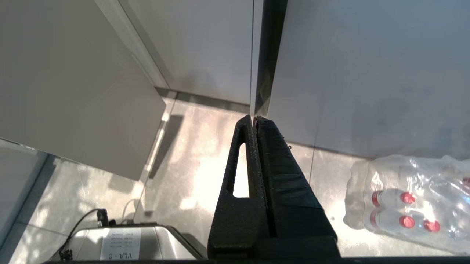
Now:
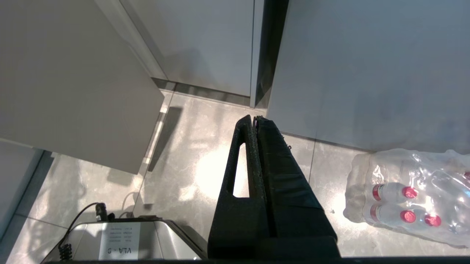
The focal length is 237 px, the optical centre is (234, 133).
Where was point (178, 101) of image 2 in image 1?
[179, 109]
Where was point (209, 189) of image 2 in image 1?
[209, 195]
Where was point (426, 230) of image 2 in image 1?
[426, 236]
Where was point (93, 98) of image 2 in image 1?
[97, 105]
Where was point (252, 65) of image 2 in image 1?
[252, 74]
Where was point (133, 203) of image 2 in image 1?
[133, 210]
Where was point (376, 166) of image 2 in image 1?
[375, 173]
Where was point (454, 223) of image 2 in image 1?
[452, 229]
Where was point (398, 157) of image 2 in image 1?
[396, 163]
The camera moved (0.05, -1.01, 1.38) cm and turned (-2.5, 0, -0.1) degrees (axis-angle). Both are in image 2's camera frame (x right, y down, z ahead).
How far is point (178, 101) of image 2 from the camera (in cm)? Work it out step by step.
In image 1: (179, 109)
Lens distortion: small
With the camera's turn undone = (179, 109) rotated by (2.5, 0, 0.1) degrees = (179, 98)
Shift in y = 98 − 101 = -3 px, too small to triangulate
Depth ≈ 91.4 cm
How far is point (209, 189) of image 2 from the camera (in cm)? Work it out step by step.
In image 1: (209, 195)
Lens distortion: small
With the camera's turn undone = (209, 195) rotated by (2.5, 0, 0.1) degrees = (209, 184)
Shift in y = 184 − 189 = -5 px, too small to triangulate
Depth ≈ 81.7 cm
